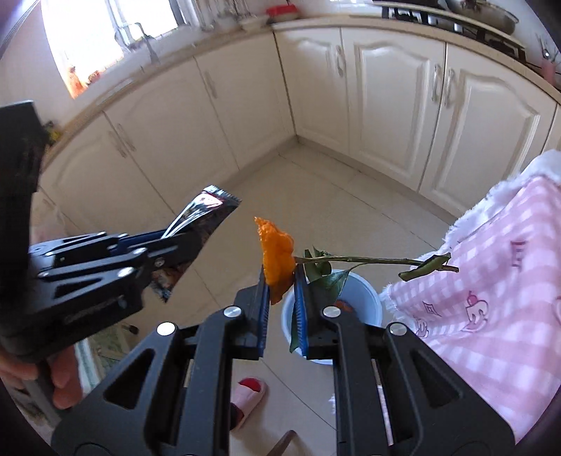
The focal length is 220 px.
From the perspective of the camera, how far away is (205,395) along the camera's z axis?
0.039m

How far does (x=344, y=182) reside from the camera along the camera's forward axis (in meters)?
1.060

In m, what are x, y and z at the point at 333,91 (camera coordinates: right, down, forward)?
(0.229, -0.556, 0.836)

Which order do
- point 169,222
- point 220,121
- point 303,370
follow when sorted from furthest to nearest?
point 169,222, point 220,121, point 303,370

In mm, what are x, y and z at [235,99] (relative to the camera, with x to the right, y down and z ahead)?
(-218, -550, 897)

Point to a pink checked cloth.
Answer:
(498, 281)

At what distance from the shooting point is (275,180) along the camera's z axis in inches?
45.97

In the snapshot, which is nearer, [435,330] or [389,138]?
[435,330]

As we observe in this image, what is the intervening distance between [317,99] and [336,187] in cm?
45.3

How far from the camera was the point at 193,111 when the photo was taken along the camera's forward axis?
2.635ft

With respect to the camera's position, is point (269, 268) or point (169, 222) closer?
point (269, 268)

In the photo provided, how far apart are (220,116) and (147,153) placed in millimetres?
369

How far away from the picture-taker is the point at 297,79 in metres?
0.932

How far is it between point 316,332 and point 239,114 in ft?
3.496

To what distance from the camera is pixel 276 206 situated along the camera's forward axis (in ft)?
3.456

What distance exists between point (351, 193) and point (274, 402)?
94.9 centimetres

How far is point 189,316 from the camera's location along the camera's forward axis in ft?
2.548

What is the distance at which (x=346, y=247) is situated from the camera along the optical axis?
0.844 meters
